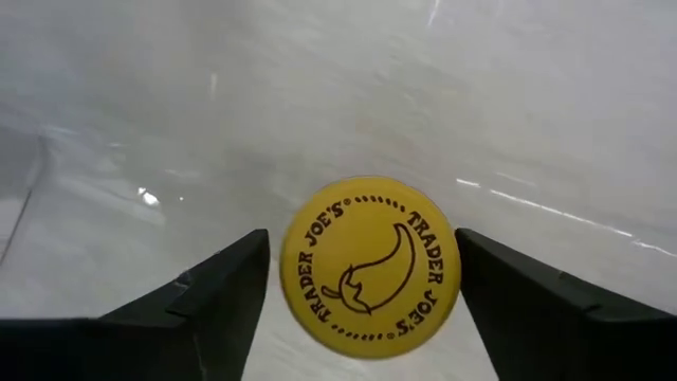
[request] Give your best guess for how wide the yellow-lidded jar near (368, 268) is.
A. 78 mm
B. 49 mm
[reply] B
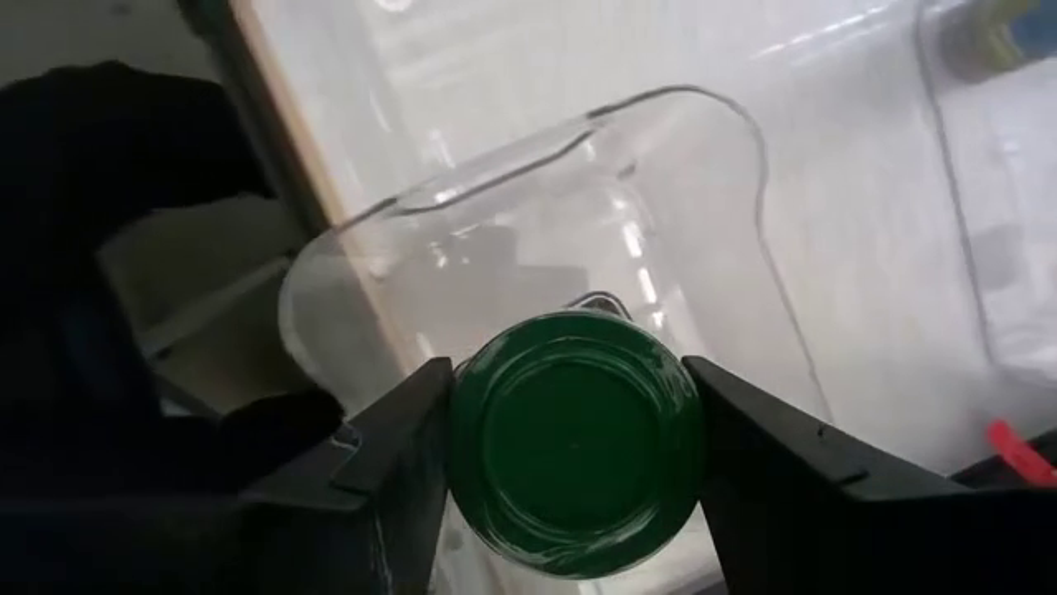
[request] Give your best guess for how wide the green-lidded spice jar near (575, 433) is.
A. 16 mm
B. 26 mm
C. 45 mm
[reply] C
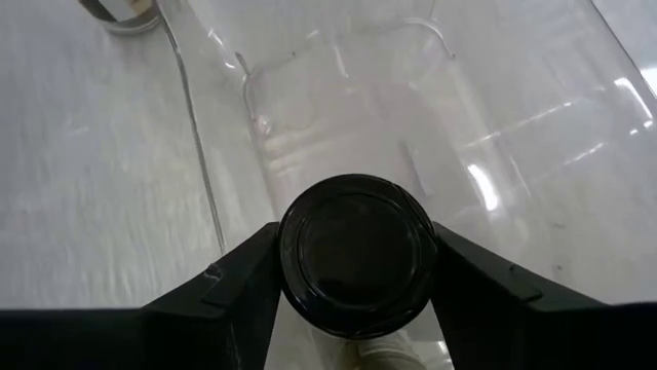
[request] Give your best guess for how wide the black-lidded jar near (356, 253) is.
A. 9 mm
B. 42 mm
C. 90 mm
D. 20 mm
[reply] B
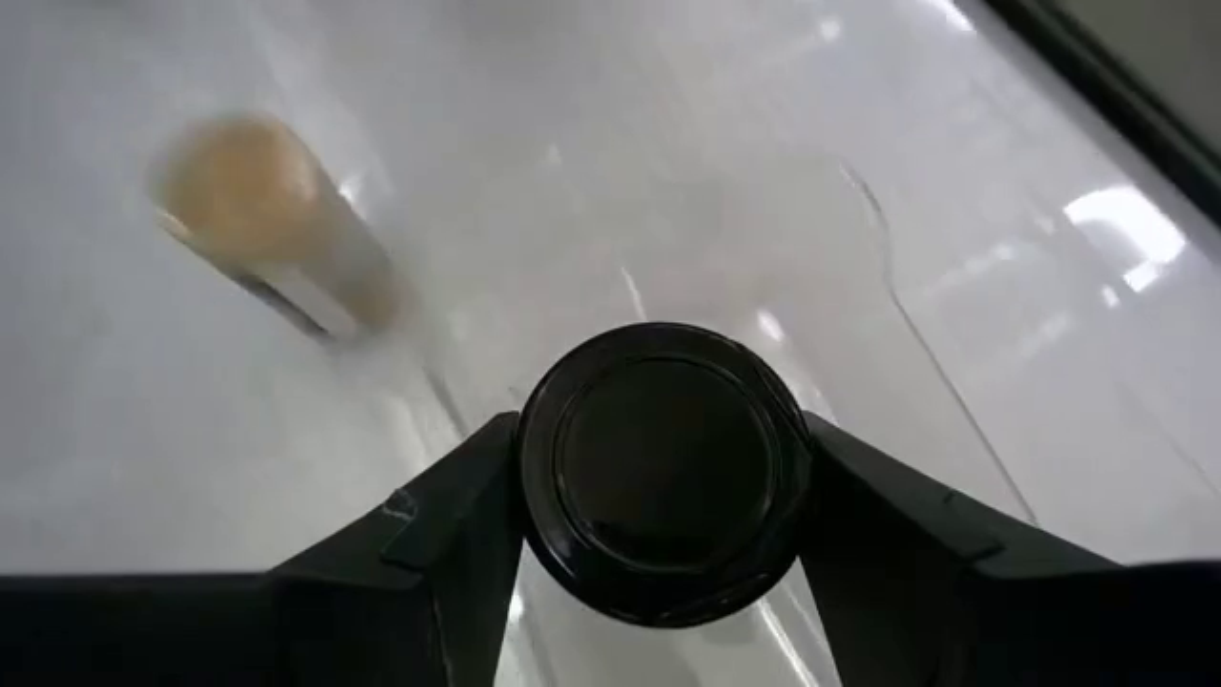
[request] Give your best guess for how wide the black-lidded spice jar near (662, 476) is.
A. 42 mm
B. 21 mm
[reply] A
